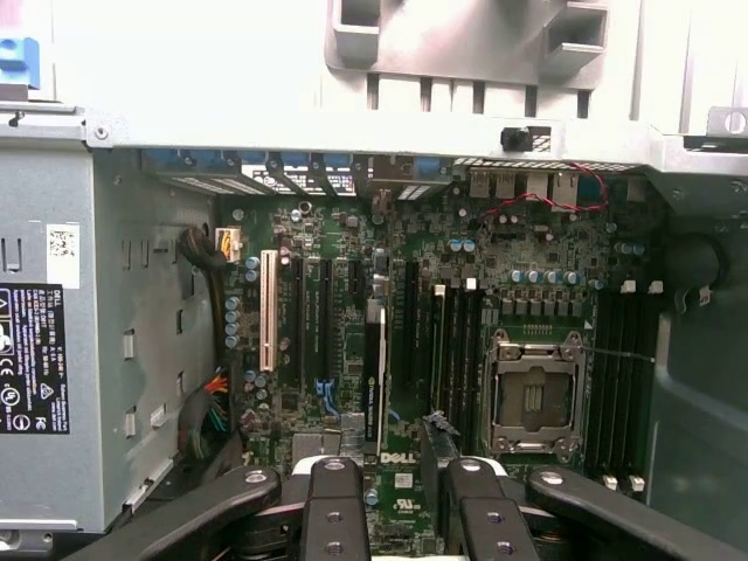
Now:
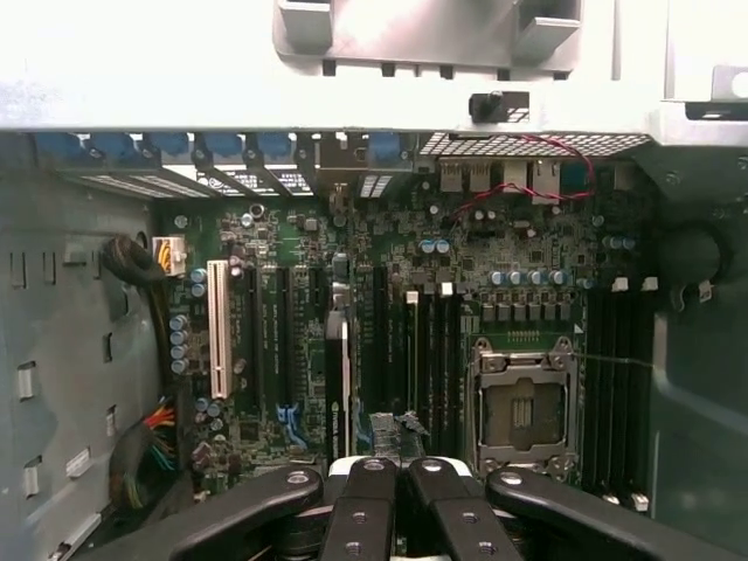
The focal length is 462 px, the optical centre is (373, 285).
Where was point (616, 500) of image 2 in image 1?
[615, 480]
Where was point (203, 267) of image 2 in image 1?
[257, 255]
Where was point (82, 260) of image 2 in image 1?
[165, 247]
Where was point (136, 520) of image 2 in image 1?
[200, 468]
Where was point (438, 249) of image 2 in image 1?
[465, 248]
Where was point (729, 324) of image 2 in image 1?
[724, 326]
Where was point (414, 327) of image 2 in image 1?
[440, 317]
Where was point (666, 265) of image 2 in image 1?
[672, 271]
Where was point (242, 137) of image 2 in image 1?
[310, 152]
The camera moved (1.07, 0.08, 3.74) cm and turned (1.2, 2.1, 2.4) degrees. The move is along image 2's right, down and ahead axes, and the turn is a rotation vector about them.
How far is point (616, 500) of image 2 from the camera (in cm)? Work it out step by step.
In image 1: (615, 480)
Lens distortion: small
Without the rotation = (615, 480) rotated by (-1.2, -2.1, -2.4) degrees = (604, 478)
Disparity in y = 478 - 500 = -22 px
Pixels from centre = 478 - 285 = 193 px
Depth = (focal length · move down - pixels from centre · move ahead) / disparity = (462 · 0.08 - 193 · 3.74) / (-22) = (36.96 - 721.82) / (-22) = -684.86 / (-22) = 31.1 cm
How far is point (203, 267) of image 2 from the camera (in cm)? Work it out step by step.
In image 1: (257, 255)
Lens distortion: small
Without the rotation = (257, 255) rotated by (-1.2, -2.1, -2.4) degrees = (238, 270)
Disparity in x = 238 - 203 = 35 px
Pixels from centre = 238 - 373 = -135 px
Depth = (focal length · move right - pixels from centre · move ahead) / disparity = (462 · 1.07 - (-135) · 3.74) / 35 = (494.34 - (-504.9)) / 35 = 999.24 / 35 = 28.5 cm
